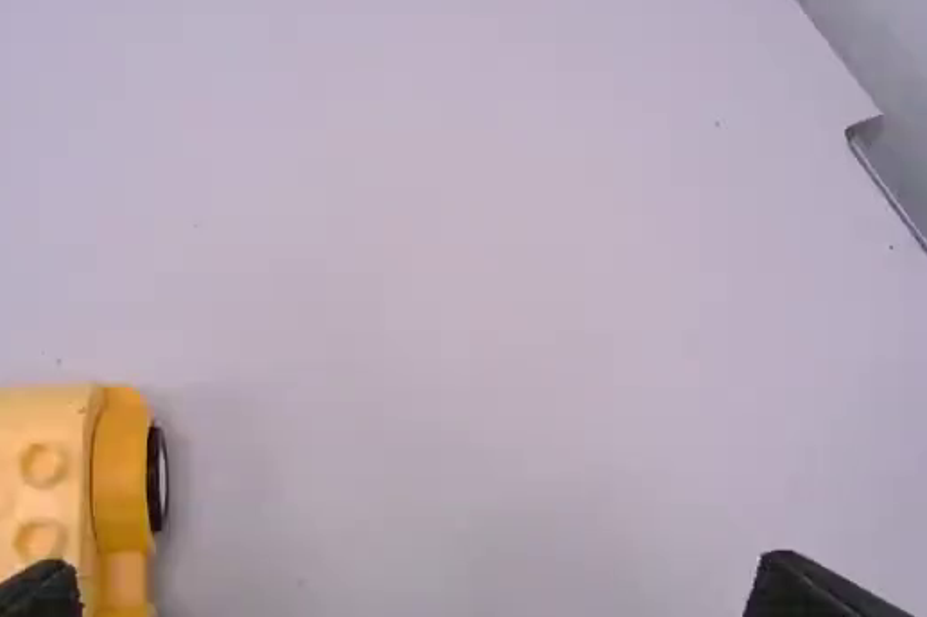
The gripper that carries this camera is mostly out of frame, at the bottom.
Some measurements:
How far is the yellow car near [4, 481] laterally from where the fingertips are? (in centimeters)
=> 8.7cm left, more or less.
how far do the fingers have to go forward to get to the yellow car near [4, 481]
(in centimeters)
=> About 4.8cm, forward only.
